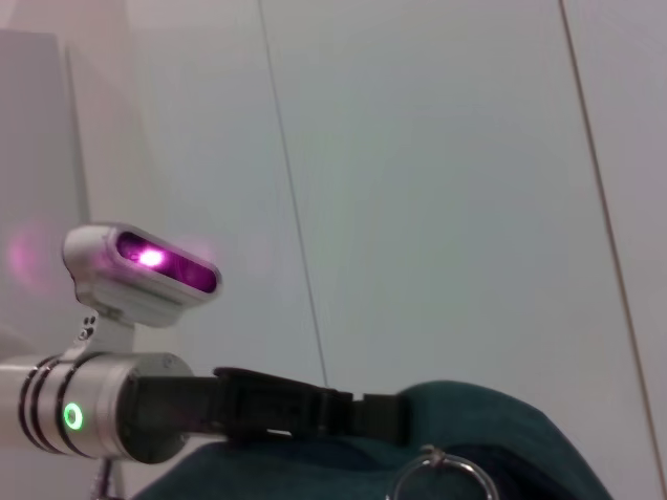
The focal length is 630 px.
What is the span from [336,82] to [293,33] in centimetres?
9.2

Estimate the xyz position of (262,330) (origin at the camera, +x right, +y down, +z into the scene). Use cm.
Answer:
(-8.8, 10.0, 78.5)

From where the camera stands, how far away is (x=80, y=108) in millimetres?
1305

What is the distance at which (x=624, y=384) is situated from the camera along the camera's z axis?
0.45 m

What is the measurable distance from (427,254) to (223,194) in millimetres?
355

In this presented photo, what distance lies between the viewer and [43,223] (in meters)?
1.30

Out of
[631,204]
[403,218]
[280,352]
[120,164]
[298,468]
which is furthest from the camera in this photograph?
[120,164]

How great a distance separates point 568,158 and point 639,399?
0.579ft

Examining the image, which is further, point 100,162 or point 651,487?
point 100,162

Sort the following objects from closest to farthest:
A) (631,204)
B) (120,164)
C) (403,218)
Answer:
(631,204) < (403,218) < (120,164)

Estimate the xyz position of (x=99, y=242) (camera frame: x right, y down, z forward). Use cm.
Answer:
(-11.9, -0.4, 32.6)

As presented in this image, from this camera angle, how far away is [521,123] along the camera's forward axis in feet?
1.60

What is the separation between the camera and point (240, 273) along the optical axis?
0.81 meters

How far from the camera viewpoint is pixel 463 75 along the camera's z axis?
524 millimetres

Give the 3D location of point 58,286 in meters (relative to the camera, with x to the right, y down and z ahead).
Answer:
(-0.557, 0.074, 1.301)

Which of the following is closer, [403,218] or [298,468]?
[298,468]

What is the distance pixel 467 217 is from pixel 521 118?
0.09 metres

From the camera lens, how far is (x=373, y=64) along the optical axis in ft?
1.97

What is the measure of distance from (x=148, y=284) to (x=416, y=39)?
34.0 centimetres

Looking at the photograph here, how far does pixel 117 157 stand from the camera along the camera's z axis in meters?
1.17

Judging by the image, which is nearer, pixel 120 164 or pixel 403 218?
pixel 403 218

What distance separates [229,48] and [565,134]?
1.547 feet

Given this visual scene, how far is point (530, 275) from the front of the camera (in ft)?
1.61
